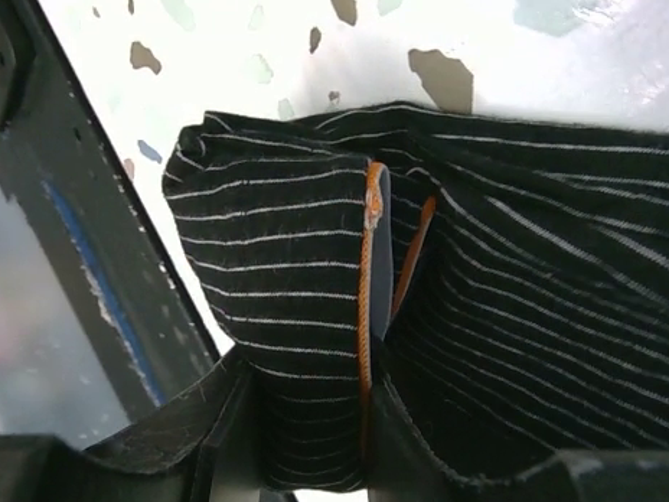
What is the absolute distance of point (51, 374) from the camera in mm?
384

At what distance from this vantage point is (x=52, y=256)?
0.306 metres

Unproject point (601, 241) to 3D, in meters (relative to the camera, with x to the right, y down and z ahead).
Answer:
(0.043, -0.001, 0.093)

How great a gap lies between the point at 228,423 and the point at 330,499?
13.7cm

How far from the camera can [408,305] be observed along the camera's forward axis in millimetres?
123

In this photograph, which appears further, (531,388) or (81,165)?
(81,165)

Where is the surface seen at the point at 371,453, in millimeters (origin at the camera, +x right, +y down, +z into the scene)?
(7, 41, 113)

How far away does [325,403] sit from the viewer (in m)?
0.110

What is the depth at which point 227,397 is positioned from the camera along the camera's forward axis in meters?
0.095

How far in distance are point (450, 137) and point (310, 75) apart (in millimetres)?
48

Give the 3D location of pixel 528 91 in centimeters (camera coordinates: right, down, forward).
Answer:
(3.7, -3.0, 11.0)

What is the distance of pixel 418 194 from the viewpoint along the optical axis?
0.379 feet

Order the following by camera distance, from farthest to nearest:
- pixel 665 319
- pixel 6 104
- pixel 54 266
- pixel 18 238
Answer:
pixel 18 238
pixel 54 266
pixel 6 104
pixel 665 319

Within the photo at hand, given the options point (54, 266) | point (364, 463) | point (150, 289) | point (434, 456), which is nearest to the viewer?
point (434, 456)

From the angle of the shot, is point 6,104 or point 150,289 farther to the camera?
point 6,104

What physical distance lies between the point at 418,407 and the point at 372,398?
16mm

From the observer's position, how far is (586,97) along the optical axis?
10.4 cm

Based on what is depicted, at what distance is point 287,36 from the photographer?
0.148 metres

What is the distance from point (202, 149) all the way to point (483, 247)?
60 millimetres

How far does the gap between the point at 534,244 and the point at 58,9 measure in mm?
214

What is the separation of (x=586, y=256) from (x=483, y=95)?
0.041 metres

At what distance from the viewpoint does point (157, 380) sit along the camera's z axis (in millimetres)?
265

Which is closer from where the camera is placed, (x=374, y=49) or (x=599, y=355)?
(x=599, y=355)
